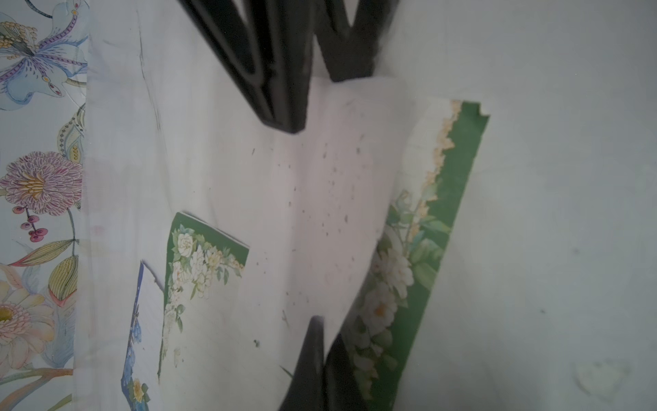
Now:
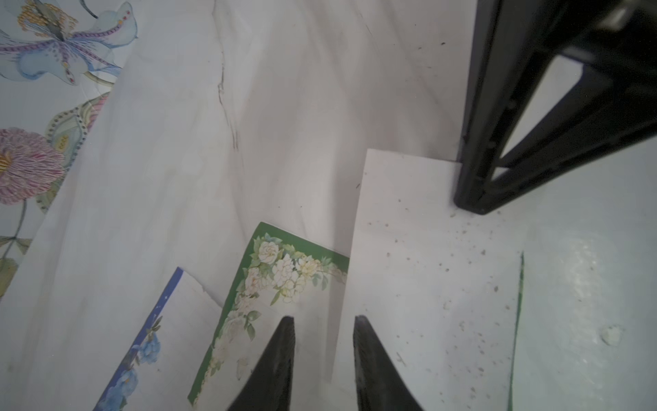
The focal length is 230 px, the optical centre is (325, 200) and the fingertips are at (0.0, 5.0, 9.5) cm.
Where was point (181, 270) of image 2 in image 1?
[143, 263]
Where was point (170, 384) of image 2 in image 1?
[149, 360]
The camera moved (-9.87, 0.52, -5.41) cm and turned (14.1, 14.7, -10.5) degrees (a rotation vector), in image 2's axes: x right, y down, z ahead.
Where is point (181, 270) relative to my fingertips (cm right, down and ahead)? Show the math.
Match in image 1: (143, 263)
Lens distortion: small
Without the rotation = (143, 263) rotated by (-14.1, -14.7, 10.5) degrees = (-32, 305)
Parallax in x = -32 − 181 = -213 px
Pixels from centre = -32 − 325 = -357 px
Depth = (focal length × move right − pixels from centre × move ahead) ÷ parallax = (230 × (-9.87) − (-357) × (-5.41)) ÷ (-213) = (-2270.1 − 1931.37) ÷ (-213) = -4201.47 ÷ (-213) = 19.7 cm
Right of the camera ≈ -12.3 cm
Down from the camera ≈ 5.6 cm
Offset = (right, down, depth) − fingertips = (-12.3, 5.6, 19.7) − (0.0, 5.0, 9.5) = (-12.3, 0.6, 10.2) cm
Is that point where the fingertips would close? no
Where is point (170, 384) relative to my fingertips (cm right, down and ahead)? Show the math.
Match in image 1: (149, 360)
Lens distortion: small
Without the rotation = (149, 360) rotated by (-14.1, -14.7, 10.5) degrees = (-112, 485)
Parallax in x = -112 − 170 = -282 px
Pixels from centre = -112 − 325 = -437 px
Depth = (focal length × move right − pixels from centre × move ahead) ÷ parallax = (230 × (-9.87) − (-437) × (-5.41)) ÷ (-282) = (-2270.1 − 2364.17) ÷ (-282) = -4634.27 ÷ (-282) = 16.4 cm
Right of the camera ≈ -11.1 cm
Down from the camera ≈ 12.3 cm
Offset = (right, down, depth) − fingertips = (-11.1, 12.3, 16.4) − (0.0, 5.0, 9.5) = (-11.1, 7.3, 6.9) cm
Is that point where the fingertips would close? no
